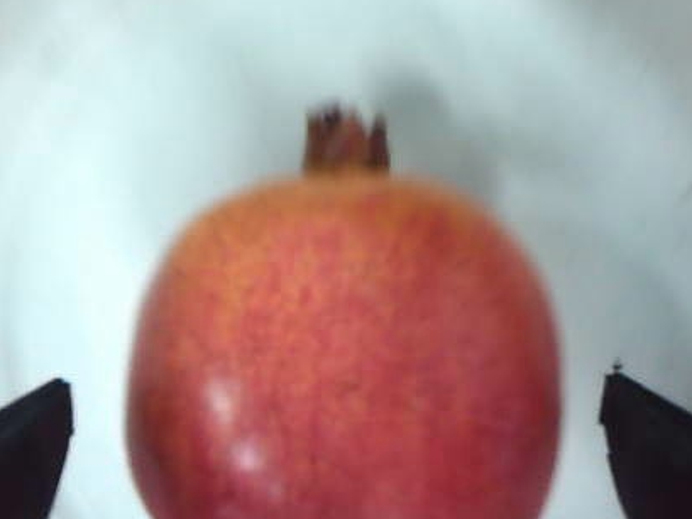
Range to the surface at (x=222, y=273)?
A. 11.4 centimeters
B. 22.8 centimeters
A
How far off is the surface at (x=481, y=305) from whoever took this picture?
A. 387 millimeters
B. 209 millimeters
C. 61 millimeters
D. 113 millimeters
D
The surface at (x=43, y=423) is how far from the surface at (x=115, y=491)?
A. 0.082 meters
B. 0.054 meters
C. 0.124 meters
A
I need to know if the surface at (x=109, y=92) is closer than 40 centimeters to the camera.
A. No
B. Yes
B
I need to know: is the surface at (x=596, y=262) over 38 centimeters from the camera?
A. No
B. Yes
A
